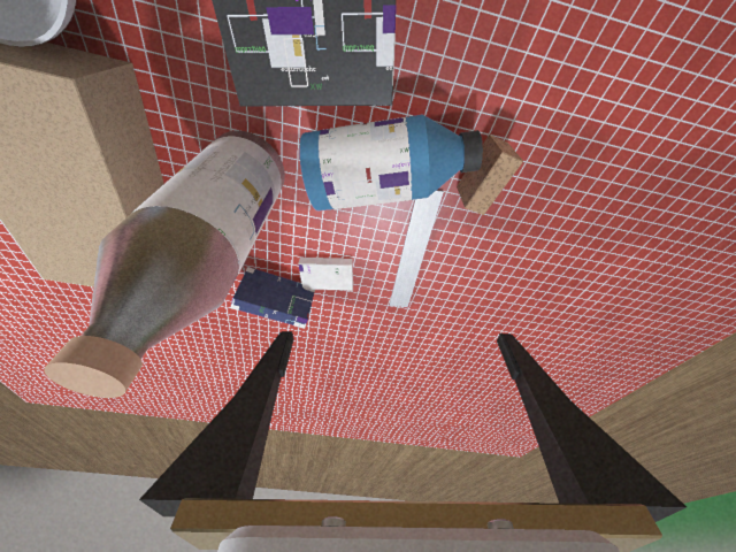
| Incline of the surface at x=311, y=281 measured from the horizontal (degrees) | 0 |
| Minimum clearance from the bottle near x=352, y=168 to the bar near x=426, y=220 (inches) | 0.7 |
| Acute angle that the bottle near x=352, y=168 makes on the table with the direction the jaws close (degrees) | 9 |
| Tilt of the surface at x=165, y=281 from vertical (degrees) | 27 |
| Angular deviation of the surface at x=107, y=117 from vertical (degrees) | 0 |
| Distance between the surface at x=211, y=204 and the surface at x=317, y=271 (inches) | 7.1 |
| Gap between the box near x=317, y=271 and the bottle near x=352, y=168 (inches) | 3.5 |
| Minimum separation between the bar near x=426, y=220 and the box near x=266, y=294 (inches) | 3.9 |
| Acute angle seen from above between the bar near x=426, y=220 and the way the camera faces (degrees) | 5 |
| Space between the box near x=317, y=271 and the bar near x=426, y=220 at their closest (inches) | 2.0 |
